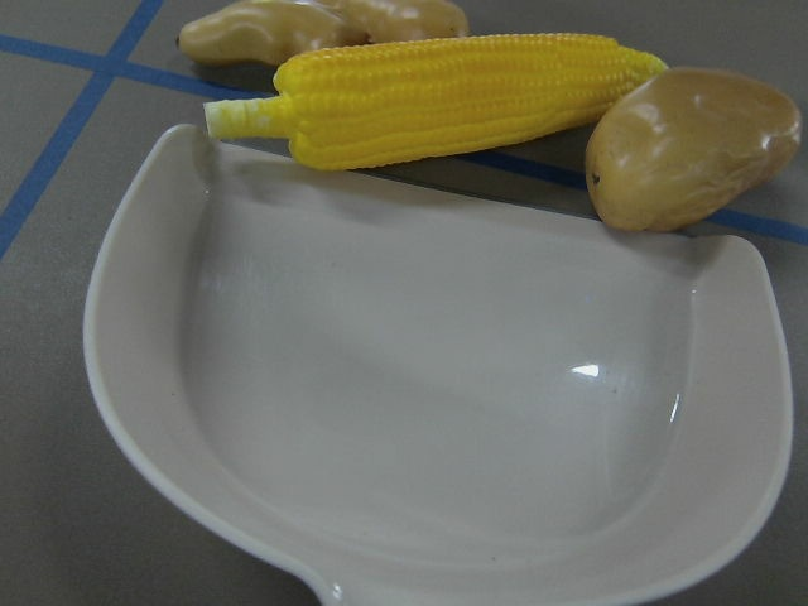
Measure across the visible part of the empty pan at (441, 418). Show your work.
True size ≈ 23.3 cm
Edges: (83, 330), (786, 473)
Size in the image = √((786 − 83)² + (473 − 330)²) = 717 px
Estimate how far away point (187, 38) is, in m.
0.271
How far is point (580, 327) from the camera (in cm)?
23.7
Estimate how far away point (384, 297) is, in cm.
23.5
